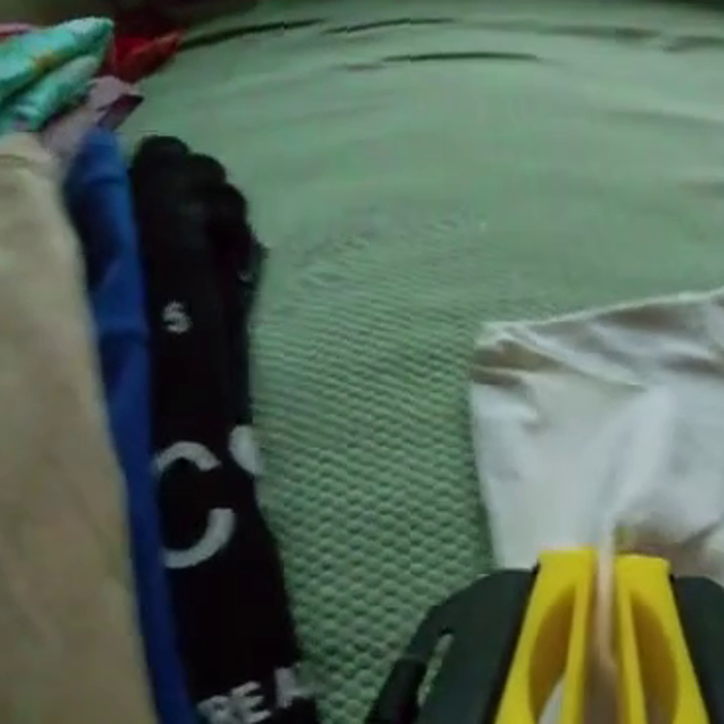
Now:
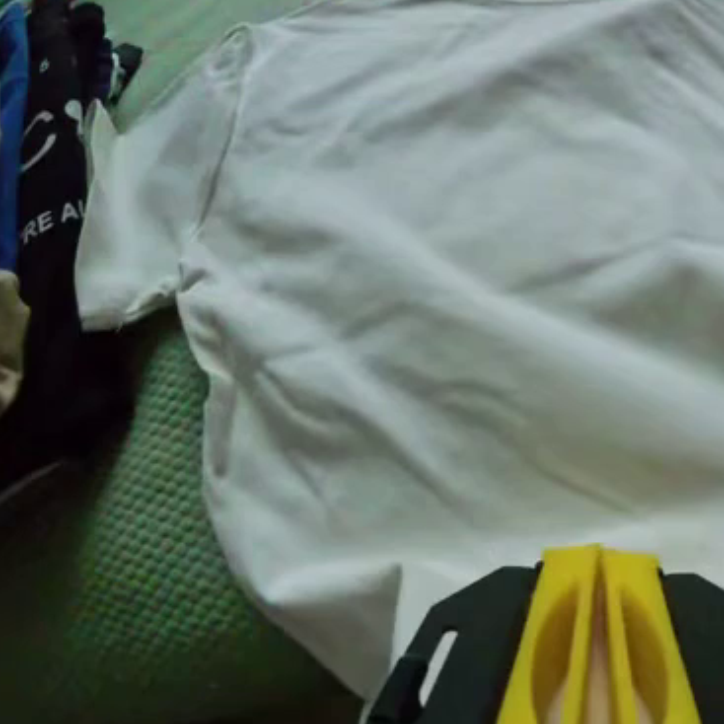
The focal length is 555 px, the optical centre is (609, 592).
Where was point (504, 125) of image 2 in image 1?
out of view
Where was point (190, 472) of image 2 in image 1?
out of view
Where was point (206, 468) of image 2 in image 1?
out of view
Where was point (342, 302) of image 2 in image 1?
out of view
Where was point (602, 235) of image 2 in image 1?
out of view
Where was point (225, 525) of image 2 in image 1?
out of view
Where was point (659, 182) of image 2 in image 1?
out of view
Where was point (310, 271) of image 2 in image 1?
out of view
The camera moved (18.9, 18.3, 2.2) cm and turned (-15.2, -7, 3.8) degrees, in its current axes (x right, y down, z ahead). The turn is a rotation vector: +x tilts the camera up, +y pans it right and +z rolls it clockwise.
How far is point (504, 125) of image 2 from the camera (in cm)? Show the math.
Match in image 1: out of view, so can't triangulate
Estimated depth ≈ 21.3 cm
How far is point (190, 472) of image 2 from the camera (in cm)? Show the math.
Match in image 1: out of view, so can't triangulate
Estimated depth ≈ 20.7 cm
